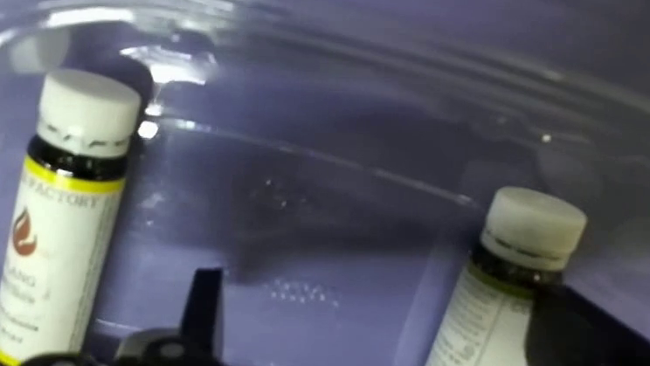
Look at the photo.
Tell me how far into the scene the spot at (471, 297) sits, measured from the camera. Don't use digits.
sixteen centimetres
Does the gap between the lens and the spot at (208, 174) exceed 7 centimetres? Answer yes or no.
yes
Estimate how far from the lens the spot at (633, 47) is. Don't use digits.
seventeen centimetres
